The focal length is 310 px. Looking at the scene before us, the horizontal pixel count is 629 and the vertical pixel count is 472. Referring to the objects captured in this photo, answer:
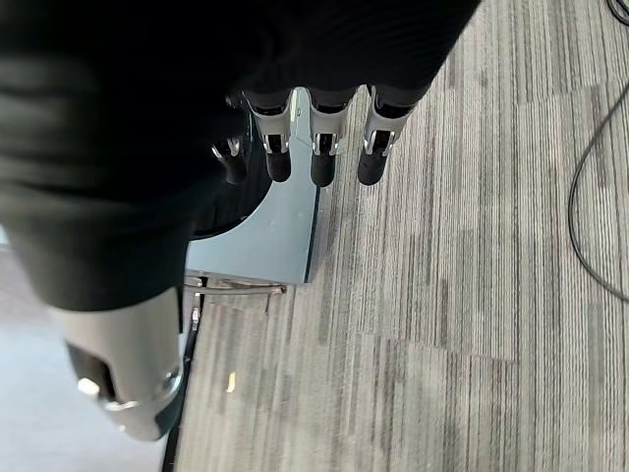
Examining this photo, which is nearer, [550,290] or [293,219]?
[550,290]

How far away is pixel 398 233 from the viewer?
0.72 meters

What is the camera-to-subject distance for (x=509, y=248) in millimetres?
567

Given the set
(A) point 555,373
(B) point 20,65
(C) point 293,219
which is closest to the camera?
(B) point 20,65

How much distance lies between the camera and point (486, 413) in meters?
0.54

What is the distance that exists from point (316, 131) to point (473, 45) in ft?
2.56

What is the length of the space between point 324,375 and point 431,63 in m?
0.79

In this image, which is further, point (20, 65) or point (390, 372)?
point (390, 372)

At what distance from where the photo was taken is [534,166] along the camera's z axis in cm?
57.5

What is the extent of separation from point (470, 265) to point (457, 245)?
0.155ft

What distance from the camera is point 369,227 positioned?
0.77 metres

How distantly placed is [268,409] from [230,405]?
0.17m

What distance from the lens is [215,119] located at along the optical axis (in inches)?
2.44

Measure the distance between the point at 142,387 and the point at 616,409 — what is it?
2.098 ft

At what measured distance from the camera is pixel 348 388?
730mm

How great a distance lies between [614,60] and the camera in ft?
1.71

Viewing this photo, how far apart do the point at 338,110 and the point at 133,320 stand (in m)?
0.11

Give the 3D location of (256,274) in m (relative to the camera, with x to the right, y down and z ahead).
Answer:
(-0.097, 0.055, 0.698)

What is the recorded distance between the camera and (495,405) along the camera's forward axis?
0.54 meters

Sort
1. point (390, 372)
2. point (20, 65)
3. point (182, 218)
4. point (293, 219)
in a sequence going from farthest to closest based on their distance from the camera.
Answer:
1. point (293, 219)
2. point (390, 372)
3. point (182, 218)
4. point (20, 65)

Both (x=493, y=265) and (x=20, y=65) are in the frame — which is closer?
(x=20, y=65)

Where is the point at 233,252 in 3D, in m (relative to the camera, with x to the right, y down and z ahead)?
(-0.138, 0.004, 0.651)

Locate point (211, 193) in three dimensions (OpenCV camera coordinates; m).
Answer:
(-0.020, -0.013, 0.073)
